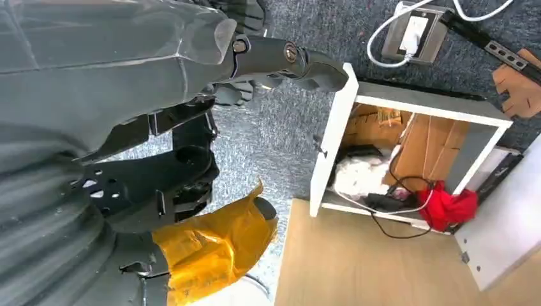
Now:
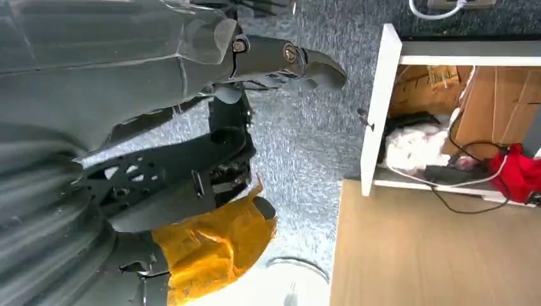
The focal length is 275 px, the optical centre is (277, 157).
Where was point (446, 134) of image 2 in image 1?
[387, 167]
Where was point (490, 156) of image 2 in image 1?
[420, 189]
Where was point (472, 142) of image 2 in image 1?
[407, 176]
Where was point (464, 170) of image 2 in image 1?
[399, 200]
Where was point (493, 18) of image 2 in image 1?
[430, 74]
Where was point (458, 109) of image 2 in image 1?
[398, 146]
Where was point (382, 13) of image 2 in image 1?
[343, 53]
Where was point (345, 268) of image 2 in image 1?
[288, 285]
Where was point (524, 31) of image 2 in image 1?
[452, 89]
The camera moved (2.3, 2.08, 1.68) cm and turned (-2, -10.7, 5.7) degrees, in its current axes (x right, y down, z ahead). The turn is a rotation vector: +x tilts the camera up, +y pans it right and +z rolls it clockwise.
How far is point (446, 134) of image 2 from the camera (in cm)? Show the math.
Same point in image 1: (387, 167)
Lens distortion: small
With the camera's turn undone = (387, 167) rotated by (2, 10.7, -5.7) degrees = (452, 143)
Shift in y = 143 - 134 = 9 px, too small to triangulate
Depth by eye ≈ 67.4 cm
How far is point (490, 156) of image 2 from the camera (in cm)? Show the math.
Same point in image 1: (420, 189)
Lens distortion: small
With the camera's turn undone = (420, 189) rotated by (2, 10.7, -5.7) degrees = (495, 164)
Shift in y = 164 - 156 = 8 px, too small to triangulate
Depth by eye ≈ 69.6 cm
